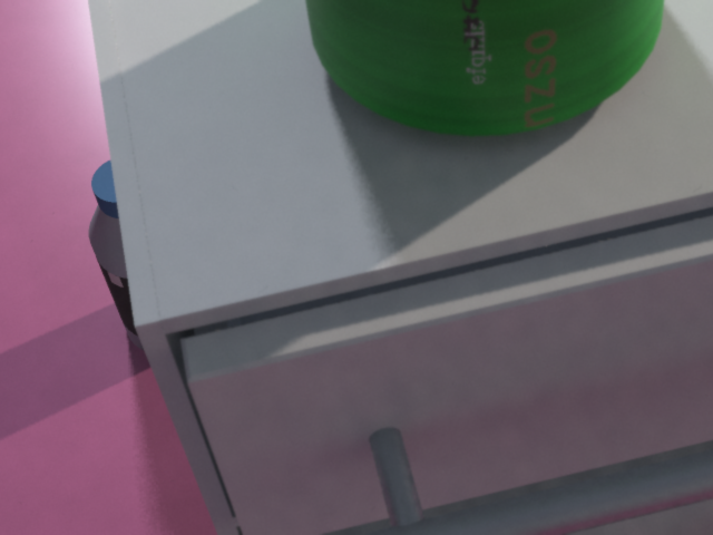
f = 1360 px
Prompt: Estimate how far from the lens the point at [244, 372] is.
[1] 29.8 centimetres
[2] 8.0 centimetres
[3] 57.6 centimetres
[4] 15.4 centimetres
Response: 1

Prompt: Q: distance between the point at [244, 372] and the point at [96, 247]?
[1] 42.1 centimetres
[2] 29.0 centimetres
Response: 1

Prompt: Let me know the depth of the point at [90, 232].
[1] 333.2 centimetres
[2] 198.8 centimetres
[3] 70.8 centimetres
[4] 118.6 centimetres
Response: 3

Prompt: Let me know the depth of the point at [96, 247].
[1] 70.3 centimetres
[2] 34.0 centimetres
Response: 1

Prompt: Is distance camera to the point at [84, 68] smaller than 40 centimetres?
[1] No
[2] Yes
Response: 1

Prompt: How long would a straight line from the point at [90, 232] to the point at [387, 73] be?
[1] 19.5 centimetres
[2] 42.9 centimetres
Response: 2

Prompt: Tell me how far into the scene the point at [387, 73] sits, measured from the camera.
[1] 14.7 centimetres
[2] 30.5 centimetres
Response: 2

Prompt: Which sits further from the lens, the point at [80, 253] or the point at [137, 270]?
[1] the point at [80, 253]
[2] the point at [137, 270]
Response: 1

